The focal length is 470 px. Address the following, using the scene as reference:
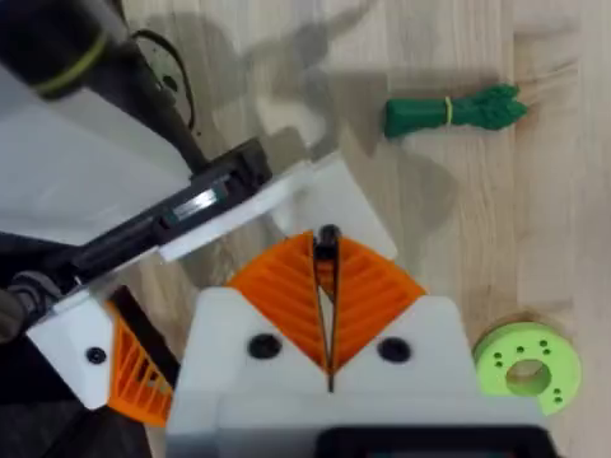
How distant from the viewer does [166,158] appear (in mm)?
181

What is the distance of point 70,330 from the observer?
230 millimetres

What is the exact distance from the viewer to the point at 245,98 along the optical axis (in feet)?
1.205

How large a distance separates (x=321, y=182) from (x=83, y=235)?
0.100 metres

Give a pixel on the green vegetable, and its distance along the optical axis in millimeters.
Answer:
(455, 111), 334 millimeters

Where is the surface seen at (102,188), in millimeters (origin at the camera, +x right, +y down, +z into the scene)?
(-71, -14, 165)

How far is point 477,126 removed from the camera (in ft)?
1.129

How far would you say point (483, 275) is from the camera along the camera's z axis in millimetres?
389

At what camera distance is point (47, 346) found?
23.0cm

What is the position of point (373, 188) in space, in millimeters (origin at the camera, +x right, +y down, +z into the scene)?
(56, -33, 378)

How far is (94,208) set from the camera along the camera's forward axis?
175 mm

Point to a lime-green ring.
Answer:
[526,373]

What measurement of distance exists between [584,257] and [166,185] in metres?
0.346

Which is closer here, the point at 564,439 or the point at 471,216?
the point at 471,216

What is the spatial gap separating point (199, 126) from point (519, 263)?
287 mm

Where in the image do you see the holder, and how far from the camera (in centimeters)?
(493, 361), 38.9 centimeters

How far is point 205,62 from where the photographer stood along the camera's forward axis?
36.3 cm

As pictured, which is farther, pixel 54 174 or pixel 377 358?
pixel 54 174

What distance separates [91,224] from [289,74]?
223mm

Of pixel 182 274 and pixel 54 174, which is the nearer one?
pixel 54 174
